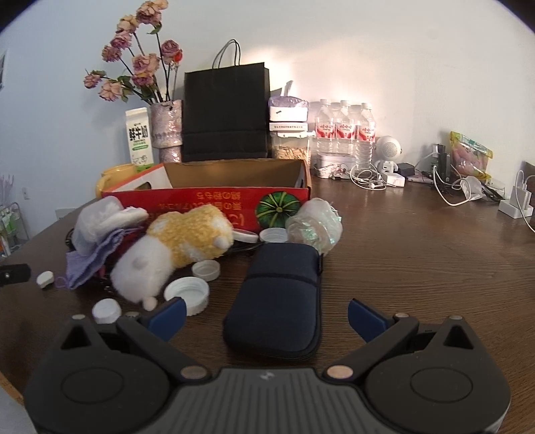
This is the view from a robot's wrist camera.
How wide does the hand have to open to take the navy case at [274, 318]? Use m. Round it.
Around 0.07 m across.
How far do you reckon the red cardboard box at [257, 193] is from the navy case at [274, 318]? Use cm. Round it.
Roughly 18 cm in a straight line.
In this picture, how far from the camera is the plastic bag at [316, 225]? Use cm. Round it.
About 27 cm.
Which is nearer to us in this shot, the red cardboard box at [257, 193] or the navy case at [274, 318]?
I'd say the navy case.
